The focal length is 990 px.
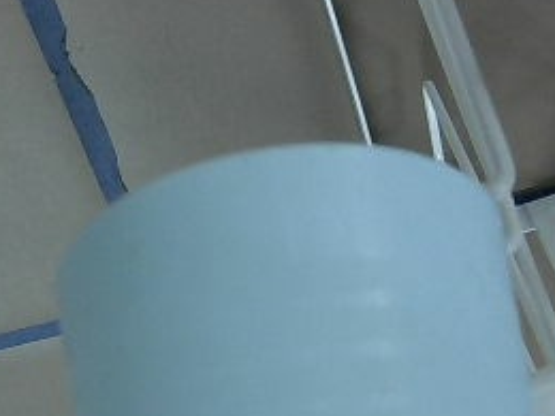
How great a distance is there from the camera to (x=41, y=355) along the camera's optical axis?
1.395ft

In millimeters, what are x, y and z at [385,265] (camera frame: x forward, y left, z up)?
(127, -14, -7)

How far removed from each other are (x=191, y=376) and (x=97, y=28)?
21.4 centimetres

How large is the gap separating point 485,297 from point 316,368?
0.095ft

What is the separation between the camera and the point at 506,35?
0.35 meters

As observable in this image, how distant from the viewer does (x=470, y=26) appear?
34.4 cm

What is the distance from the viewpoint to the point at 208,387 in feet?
0.40

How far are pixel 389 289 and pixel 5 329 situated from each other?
31.3 cm

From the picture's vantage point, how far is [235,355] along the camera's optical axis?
0.401 ft

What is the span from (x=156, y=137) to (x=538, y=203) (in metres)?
0.16

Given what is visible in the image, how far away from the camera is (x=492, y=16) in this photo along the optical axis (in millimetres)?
342

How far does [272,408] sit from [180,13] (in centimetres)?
21.8

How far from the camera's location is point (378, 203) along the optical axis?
5.12 inches

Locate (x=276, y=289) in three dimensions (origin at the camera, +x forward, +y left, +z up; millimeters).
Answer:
(124, 0, -10)

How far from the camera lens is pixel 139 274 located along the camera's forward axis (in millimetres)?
130

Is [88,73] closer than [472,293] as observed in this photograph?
No

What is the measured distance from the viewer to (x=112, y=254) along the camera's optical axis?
134mm

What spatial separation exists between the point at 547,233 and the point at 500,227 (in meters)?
0.26

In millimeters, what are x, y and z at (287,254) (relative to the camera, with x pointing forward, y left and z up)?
(125, -1, -6)
